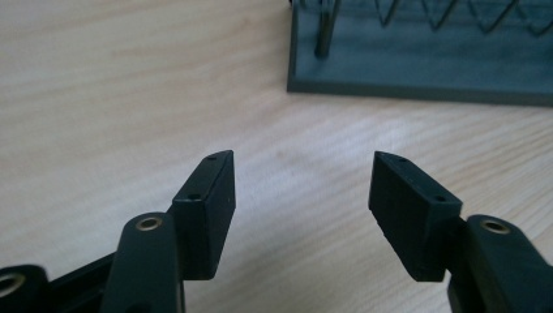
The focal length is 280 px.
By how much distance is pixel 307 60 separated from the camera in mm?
195

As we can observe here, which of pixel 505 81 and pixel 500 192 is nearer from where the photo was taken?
pixel 500 192

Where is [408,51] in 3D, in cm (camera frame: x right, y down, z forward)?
(9.7, -7.7, 20.6)

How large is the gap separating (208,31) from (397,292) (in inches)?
7.99

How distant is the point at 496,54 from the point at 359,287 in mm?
201

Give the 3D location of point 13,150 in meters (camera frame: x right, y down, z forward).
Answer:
(-0.144, -0.003, 0.153)

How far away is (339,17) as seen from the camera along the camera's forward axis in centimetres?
21.8

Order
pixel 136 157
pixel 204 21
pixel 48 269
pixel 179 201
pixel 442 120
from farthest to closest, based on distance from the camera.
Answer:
pixel 204 21, pixel 442 120, pixel 136 157, pixel 48 269, pixel 179 201

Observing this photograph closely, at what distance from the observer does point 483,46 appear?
21.3cm

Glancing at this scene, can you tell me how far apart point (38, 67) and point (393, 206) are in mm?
225

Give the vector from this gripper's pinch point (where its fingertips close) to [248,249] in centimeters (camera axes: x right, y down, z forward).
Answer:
(-2.3, 3.8, 2.5)

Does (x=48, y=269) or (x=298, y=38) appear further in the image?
(x=298, y=38)

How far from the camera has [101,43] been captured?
0.642 feet

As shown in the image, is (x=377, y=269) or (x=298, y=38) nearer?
(x=377, y=269)

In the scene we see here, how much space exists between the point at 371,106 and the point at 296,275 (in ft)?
0.373

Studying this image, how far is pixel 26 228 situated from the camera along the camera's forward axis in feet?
0.442

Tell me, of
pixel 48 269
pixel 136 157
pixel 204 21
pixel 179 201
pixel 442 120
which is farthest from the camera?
pixel 204 21

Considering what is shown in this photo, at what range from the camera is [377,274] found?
136 millimetres

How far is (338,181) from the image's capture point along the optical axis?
157 mm

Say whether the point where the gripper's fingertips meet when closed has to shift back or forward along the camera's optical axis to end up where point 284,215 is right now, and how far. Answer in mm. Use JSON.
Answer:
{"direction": "forward", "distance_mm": 34}

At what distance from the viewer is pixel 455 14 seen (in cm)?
22.9

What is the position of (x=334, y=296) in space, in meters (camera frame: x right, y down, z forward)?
(0.027, 0.065, 0.131)

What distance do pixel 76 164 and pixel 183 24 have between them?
12.4 cm

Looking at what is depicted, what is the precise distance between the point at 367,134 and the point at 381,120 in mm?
15

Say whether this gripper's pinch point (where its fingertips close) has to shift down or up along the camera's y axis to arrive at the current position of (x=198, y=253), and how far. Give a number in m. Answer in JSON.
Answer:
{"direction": "down", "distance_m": 0.018}

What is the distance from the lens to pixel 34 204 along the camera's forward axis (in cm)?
14.0

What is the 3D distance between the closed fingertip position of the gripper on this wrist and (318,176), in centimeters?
4.7
